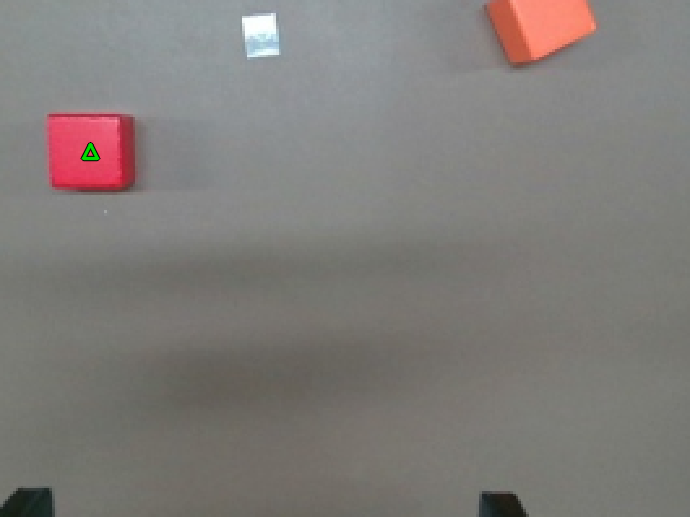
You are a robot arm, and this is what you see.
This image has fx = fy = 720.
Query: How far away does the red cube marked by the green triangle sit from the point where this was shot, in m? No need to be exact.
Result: 0.49
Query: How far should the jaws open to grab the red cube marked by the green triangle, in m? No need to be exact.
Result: 0.06
